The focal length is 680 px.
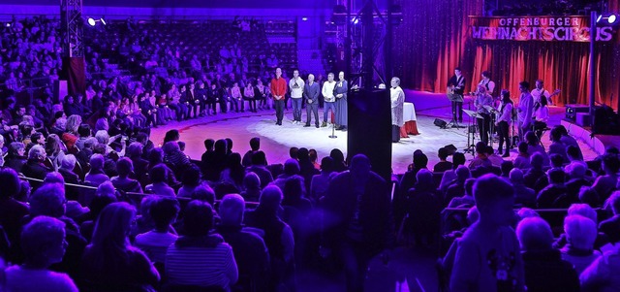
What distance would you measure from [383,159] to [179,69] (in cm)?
1618

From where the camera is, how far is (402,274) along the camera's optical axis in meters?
6.51

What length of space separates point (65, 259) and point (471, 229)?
8.54 ft

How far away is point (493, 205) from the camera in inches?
130

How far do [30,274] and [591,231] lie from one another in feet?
10.1

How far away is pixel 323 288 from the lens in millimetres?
6137

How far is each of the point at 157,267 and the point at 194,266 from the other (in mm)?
522

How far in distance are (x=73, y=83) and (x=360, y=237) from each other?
12.5 m

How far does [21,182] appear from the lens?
596 centimetres

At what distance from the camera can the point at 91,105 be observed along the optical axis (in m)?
15.9

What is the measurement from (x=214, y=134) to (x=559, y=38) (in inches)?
410

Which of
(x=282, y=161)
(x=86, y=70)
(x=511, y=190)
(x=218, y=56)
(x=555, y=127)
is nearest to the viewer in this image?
(x=511, y=190)

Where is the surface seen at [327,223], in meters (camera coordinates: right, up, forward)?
(0.14, -0.59, 5.20)

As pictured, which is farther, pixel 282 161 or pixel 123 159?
pixel 282 161

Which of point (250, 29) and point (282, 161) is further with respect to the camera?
point (250, 29)

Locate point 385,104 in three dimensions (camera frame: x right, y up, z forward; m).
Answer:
(0.85, 0.47, 7.72)

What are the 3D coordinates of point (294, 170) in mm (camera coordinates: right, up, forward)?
(-164, -249, 7047)

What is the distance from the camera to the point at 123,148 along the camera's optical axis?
450 inches

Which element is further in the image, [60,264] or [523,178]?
[523,178]

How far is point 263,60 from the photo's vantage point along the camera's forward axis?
25422 millimetres

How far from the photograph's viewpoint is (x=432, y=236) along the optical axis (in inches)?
283

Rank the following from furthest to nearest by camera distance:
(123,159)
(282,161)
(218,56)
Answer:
(218,56)
(282,161)
(123,159)

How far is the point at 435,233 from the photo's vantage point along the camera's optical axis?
711 cm
